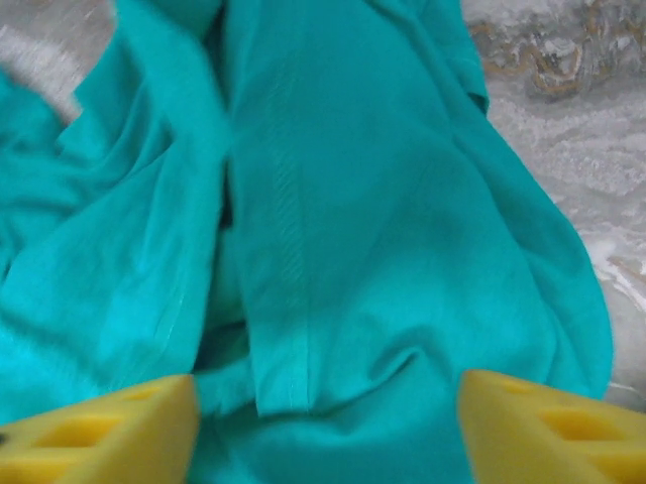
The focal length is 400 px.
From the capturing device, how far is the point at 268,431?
133 mm

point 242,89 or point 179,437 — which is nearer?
point 179,437

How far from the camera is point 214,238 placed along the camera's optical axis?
11.9 centimetres

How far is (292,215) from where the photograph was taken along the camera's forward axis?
0.11 m

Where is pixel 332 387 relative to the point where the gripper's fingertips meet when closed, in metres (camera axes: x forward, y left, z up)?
(0.046, -0.002, -0.016)

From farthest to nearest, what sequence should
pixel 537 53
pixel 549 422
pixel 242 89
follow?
pixel 537 53
pixel 242 89
pixel 549 422

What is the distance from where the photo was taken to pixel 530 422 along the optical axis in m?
0.07

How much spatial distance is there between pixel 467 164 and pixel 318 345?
79 mm

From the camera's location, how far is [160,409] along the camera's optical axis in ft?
0.25

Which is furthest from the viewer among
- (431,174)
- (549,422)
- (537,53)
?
(537,53)

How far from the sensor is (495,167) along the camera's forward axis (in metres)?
0.14

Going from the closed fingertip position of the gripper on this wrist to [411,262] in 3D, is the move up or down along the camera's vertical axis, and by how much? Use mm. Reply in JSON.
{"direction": "up", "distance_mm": 28}

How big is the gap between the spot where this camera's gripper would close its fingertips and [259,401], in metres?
0.05

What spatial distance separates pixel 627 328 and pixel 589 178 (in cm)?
6.3

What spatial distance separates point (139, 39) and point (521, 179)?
0.457 ft

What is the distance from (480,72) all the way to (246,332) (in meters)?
0.13

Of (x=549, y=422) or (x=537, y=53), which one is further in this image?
(x=537, y=53)

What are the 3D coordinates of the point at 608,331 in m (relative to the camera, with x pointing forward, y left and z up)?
(0.142, -0.103, -0.032)

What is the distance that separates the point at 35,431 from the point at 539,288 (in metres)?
0.15

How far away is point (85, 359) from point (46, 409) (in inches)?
0.68

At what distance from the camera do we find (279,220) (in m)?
0.11

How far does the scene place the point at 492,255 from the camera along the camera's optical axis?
138mm

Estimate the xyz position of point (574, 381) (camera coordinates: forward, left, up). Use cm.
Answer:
(14.0, -9.0, -5.0)

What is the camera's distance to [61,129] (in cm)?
17.4

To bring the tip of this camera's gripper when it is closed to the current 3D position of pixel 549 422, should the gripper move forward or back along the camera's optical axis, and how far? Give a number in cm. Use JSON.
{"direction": "back", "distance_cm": 2.2}

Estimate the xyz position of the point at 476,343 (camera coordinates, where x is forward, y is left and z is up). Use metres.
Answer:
(0.143, -0.056, -0.037)
